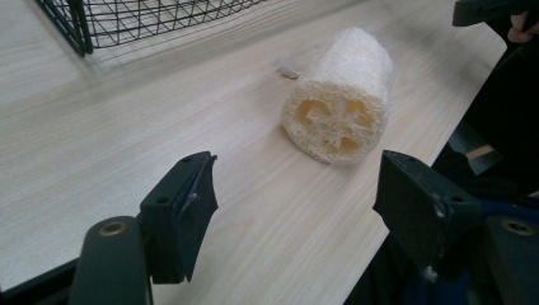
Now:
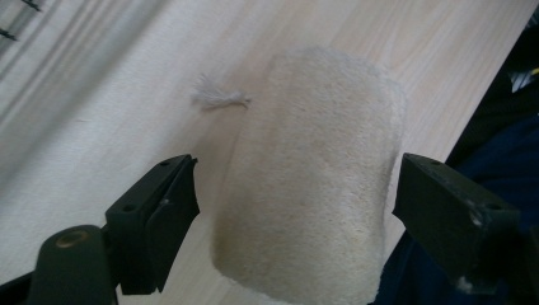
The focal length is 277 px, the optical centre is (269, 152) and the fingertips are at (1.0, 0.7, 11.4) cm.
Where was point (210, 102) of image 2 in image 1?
[286, 70]
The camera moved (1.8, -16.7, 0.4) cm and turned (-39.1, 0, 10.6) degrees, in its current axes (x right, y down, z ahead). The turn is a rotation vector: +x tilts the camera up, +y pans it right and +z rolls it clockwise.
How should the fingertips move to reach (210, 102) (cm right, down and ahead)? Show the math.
In image 1: (286, 70)
Lens distortion: small
Corrected for the turn = (286, 70) rotated by (39.1, 0, -10.6) degrees = (245, -255)
Disparity in y = -255 - 102 = -357 px
Pixels from centre = -255 - 152 = -407 px
Depth = (focal length × move down - pixels from centre × move ahead) / disparity = (277 × (-16.7) - (-407) × 0.4) / (-357) = (-4625.9 - (-162.8)) / (-357) = -4463.1 / (-357) = 12.5 cm
Right of the camera = (x - centre x) × depth / focal length = (210 - 269) × 12.5 / 277 = -2.7 cm
Down from the camera = (y - centre y) × depth / focal length = (102 - 152) × 12.5 / 277 = -2.3 cm
Offset = (right, down, depth) - fingertips = (-2.7, -2.3, 12.5) - (1.0, 0.7, 11.4) = (-3.7, -3.0, 1.1) cm
Between the fingers? no
